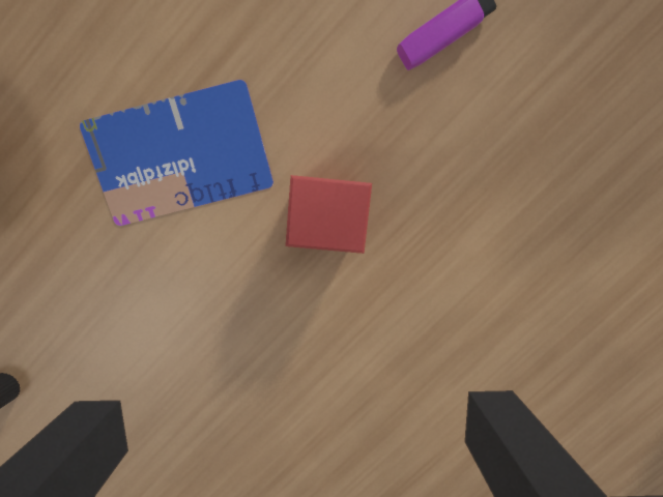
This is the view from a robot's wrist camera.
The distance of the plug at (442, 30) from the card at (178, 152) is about 14.0 cm.
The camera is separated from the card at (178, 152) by 16.8 cm.
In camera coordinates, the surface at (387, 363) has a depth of 19.2 cm.
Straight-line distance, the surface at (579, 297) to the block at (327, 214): 15.8 cm.
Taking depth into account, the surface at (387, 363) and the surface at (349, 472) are 7.5 cm apart.
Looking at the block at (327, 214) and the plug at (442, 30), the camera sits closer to the block.
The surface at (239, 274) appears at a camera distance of 18.1 cm.
